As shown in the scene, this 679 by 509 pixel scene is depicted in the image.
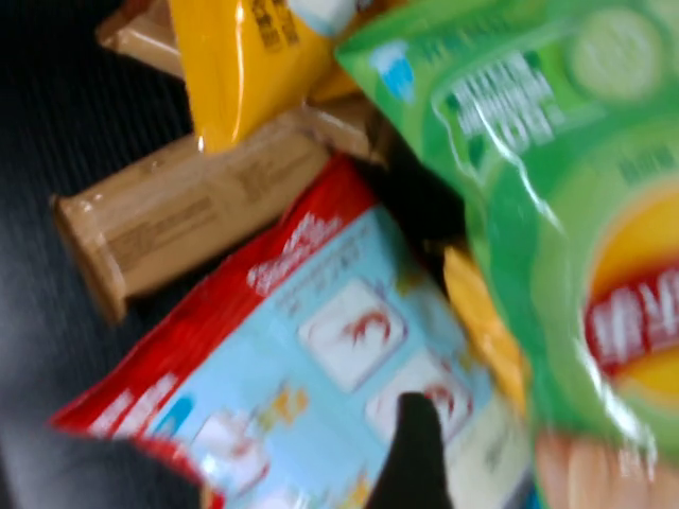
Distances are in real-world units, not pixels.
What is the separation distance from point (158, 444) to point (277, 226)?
0.320ft

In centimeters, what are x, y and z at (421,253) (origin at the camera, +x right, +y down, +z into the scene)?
(3.9, -0.7, 29.5)

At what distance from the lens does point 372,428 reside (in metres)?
0.244

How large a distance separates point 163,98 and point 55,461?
0.171 metres

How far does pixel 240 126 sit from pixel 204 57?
0.025 meters

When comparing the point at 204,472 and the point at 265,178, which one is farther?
the point at 265,178

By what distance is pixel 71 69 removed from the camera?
11.83 inches

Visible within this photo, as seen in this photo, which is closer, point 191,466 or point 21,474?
point 191,466

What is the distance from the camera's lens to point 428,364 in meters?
0.253

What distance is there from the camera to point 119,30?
0.277 metres

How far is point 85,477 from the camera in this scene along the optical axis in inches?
11.19

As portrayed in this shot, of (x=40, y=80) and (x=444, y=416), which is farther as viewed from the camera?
(x=40, y=80)

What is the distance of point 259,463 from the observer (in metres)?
0.241

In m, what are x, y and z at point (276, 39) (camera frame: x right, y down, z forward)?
(-0.020, -0.076, 0.215)

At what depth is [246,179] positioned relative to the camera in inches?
11.37

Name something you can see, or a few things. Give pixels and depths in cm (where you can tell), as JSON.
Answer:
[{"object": "brown pack", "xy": [180, 224], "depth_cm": 28.3}, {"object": "red-and-light-blue pack", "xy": [317, 361], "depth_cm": 24.9}, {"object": "green bag", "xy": [552, 213]}]

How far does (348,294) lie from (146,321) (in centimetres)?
9.4

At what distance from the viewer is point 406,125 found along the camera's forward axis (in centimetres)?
19.8
